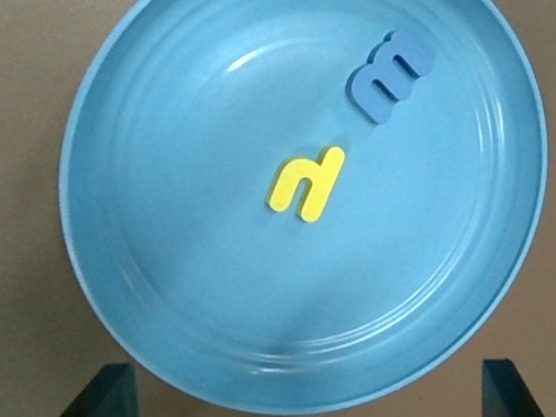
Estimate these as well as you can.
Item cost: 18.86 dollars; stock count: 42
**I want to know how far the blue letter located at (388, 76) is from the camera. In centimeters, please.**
23.6 cm

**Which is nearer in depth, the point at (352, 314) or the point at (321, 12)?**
the point at (321, 12)

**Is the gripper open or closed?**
It is open.

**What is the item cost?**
18.86 dollars

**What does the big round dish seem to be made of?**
It seems to be made of smooth, glossy plastic.

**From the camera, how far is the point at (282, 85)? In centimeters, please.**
23.6 cm

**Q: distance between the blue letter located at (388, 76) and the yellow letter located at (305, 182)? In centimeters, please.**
5.6 cm

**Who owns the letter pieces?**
The photo can't tell.

